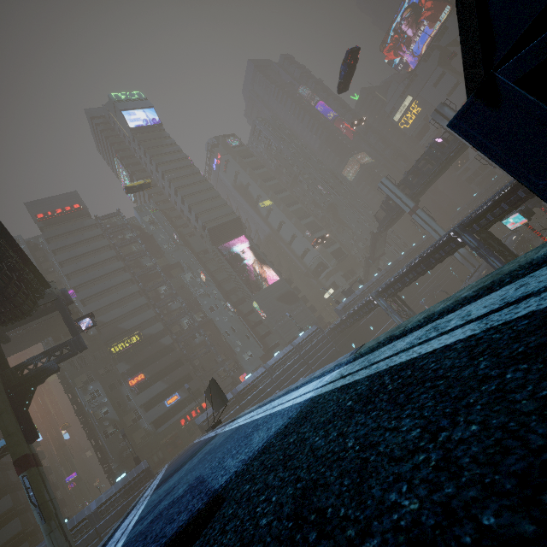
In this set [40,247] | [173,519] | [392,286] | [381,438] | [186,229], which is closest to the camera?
[381,438]

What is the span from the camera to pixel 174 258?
60312 mm

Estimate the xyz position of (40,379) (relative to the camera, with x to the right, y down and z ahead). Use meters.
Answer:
(-19.60, 8.88, 23.02)

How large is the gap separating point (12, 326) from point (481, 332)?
36555mm

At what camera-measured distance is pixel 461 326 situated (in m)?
1.83

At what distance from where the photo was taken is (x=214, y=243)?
206ft

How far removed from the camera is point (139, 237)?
198 feet

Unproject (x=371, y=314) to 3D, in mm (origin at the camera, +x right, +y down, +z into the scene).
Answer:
(18405, 7796, 51438)

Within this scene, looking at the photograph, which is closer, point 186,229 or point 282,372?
point 282,372

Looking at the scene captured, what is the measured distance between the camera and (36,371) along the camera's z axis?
23.3m

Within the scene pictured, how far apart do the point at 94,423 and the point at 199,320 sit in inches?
880

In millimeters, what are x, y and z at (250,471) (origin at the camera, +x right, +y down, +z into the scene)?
(-206, 1796, 2482)

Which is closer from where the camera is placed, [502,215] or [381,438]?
[381,438]

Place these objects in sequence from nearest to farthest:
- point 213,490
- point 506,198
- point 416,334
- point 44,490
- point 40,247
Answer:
point 416,334 → point 213,490 → point 44,490 → point 506,198 → point 40,247

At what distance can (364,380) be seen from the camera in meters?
2.38

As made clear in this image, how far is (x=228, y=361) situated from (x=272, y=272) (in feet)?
81.6

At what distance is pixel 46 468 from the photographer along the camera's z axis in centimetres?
4738

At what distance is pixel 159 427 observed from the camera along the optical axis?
1629 inches

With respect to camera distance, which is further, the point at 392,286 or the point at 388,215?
the point at 388,215

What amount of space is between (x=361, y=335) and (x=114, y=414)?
41.8 m

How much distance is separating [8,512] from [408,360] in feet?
185

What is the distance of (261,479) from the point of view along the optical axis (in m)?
2.06

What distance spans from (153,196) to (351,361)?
76555mm
